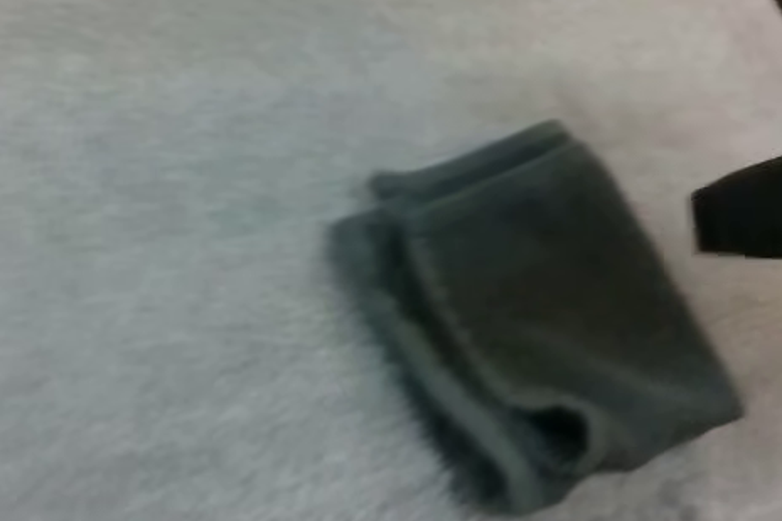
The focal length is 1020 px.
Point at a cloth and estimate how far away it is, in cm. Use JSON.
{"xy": [503, 268], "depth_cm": 40.0}
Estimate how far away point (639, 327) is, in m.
0.423
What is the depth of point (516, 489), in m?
0.358
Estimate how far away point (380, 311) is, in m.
0.366
